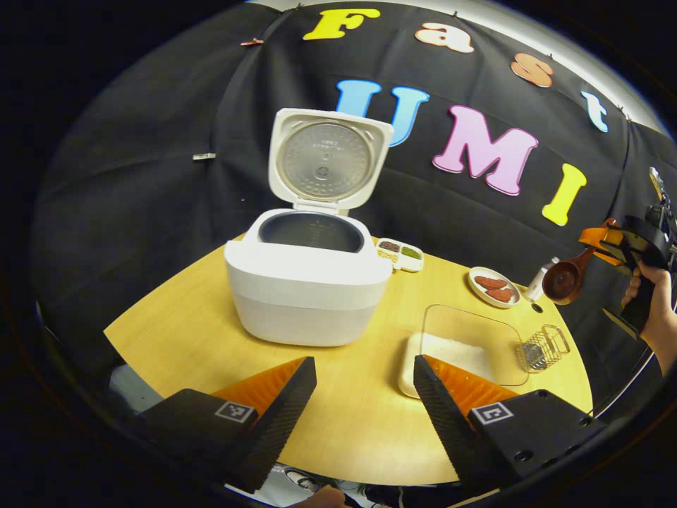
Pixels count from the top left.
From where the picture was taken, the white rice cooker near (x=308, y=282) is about 252 millimetres away.
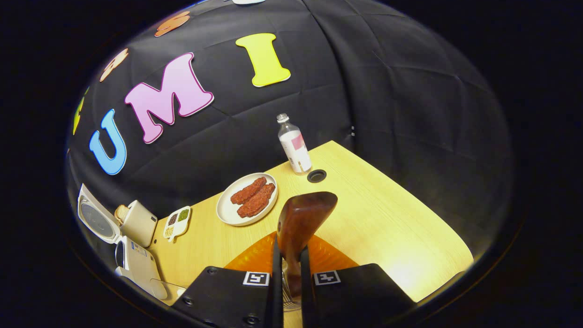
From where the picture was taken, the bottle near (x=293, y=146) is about 389 millimetres away.
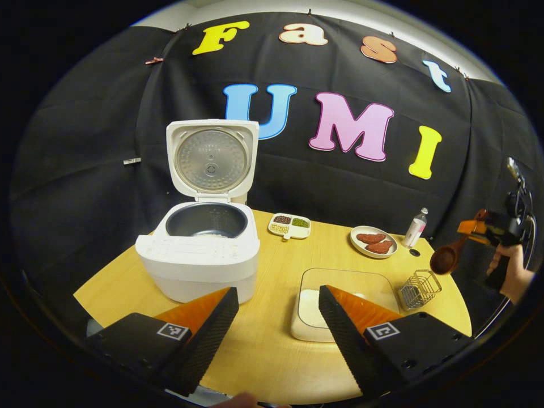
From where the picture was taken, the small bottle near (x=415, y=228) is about 557 millimetres away.
